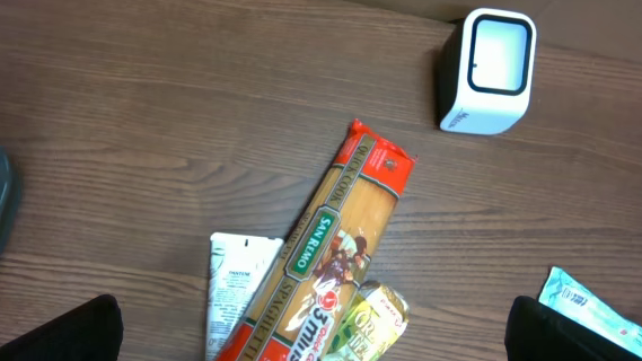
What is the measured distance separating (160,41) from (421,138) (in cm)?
33.7

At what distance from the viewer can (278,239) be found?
15.25 inches

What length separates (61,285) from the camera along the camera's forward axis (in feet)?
1.128

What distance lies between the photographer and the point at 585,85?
52.8cm

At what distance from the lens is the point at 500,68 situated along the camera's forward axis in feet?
1.367

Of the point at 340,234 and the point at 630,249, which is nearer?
the point at 340,234

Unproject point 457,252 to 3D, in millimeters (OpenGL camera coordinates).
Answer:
(157, -83, -425)

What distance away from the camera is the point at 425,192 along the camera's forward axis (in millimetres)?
439

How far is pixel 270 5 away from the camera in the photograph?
0.473 m

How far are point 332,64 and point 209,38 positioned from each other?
154mm

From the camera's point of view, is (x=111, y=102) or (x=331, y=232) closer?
(x=331, y=232)

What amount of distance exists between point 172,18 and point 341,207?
1.025 ft

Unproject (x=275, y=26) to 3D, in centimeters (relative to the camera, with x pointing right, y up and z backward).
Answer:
(-5.8, 19.5, -46.6)

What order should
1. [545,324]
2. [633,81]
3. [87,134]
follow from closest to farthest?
[545,324]
[87,134]
[633,81]

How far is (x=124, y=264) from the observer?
359 mm

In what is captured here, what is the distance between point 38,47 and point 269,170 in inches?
11.73

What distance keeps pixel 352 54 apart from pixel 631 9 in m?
0.347

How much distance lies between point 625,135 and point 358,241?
434 millimetres

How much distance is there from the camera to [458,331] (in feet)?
1.310

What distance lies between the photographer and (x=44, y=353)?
0.066 m

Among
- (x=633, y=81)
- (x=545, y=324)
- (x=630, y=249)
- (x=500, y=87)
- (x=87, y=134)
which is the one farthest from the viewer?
(x=633, y=81)

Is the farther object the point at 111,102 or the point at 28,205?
the point at 111,102

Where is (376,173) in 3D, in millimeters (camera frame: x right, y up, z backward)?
(58, 8, -391)
